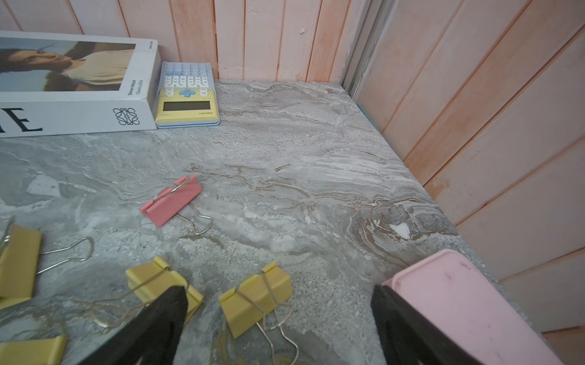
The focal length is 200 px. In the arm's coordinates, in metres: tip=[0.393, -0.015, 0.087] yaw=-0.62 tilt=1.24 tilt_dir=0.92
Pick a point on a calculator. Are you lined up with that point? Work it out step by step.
Calculator: at (186, 94)
Going straight down, the gripper lands at: (270, 331)
Gap right in the image ≈ -0.137 m
Gap up in the image ≈ 0.260 m
Image right, in the arm's axes = (cos(yaw), sin(yaw)) = (cos(-0.62), sin(-0.62)) = (0.814, -0.581)
Image up, in the arm's axes = (-sin(yaw), cos(yaw)) = (0.581, 0.814)
Move = gap right * image right + gap up * image up = -0.137 * (0.814, -0.581) + 0.260 * (0.581, 0.814) = (0.040, 0.291) m
Goal = tip + move = (0.393, -0.015) + (0.040, 0.291) = (0.433, 0.276) m
Distance to move = sqrt(0.040^2 + 0.291^2) = 0.294 m
Lined up (within 0.02 m)? 0.294 >= 0.02, so no
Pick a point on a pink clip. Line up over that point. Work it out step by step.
Pink clip: at (172, 204)
Going straight down, the gripper lands at: (270, 331)
Gap right in the image ≈ -0.097 m
Gap up in the image ≈ 0.088 m
Image right, in the arm's axes = (cos(yaw), sin(yaw)) = (cos(-0.62), sin(-0.62)) = (0.814, -0.581)
Image up, in the arm's axes = (-sin(yaw), cos(yaw)) = (0.581, 0.814)
Move = gap right * image right + gap up * image up = -0.097 * (0.814, -0.581) + 0.088 * (0.581, 0.814) = (-0.028, 0.128) m
Goal = tip + move = (0.393, -0.015) + (-0.028, 0.128) = (0.365, 0.113) m
Distance to move = sqrt((-0.028)^2 + 0.128^2) = 0.131 m
Already lined up (within 0.02 m)? 0.131 >= 0.02, so no
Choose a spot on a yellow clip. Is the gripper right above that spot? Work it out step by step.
Yellow clip: at (256, 297)
Going straight down, the gripper lands at: (270, 331)
Gap right in the image ≈ -0.012 m
Gap up in the image ≈ 0.016 m
Image right, in the arm's axes = (cos(yaw), sin(yaw)) = (cos(-0.62), sin(-0.62)) = (0.814, -0.581)
Image up, in the arm's axes = (-sin(yaw), cos(yaw)) = (0.581, 0.814)
Move = gap right * image right + gap up * image up = -0.012 * (0.814, -0.581) + 0.016 * (0.581, 0.814) = (0.000, 0.020) m
Goal = tip + move = (0.393, -0.015) + (0.000, 0.020) = (0.393, 0.005) m
Distance to move = sqrt(0.000^2 + 0.020^2) = 0.02000 m
Lined up (within 0.02 m)? 0.02000 >= 0.02, so no
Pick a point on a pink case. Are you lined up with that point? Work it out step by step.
Pink case: at (459, 303)
Going straight down, the gripper lands at: (270, 331)
Gap right in the image ≈ 0.140 m
Gap up in the image ≈ 0.017 m
Image right, in the arm's axes = (cos(yaw), sin(yaw)) = (cos(-0.62), sin(-0.62)) = (0.814, -0.581)
Image up, in the arm's axes = (-sin(yaw), cos(yaw)) = (0.581, 0.814)
Move = gap right * image right + gap up * image up = 0.140 * (0.814, -0.581) + 0.017 * (0.581, 0.814) = (0.124, -0.068) m
Goal = tip + move = (0.393, -0.015) + (0.124, -0.068) = (0.517, -0.083) m
Distance to move = sqrt(0.124^2 + (-0.068)^2) = 0.141 m
Lined up (within 0.02 m)? 0.141 >= 0.02, so no
